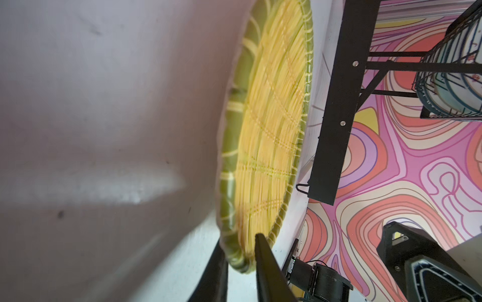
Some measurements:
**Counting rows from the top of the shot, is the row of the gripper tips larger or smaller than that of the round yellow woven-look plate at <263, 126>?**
Larger

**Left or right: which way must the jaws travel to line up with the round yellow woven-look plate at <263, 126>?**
Right

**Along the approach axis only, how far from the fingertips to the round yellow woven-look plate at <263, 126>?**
0.047 m

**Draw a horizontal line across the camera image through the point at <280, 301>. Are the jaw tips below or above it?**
Above

